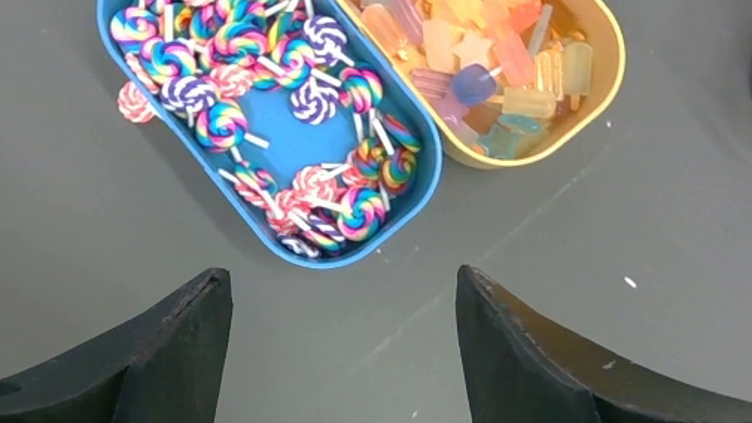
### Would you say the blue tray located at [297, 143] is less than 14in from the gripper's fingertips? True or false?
True

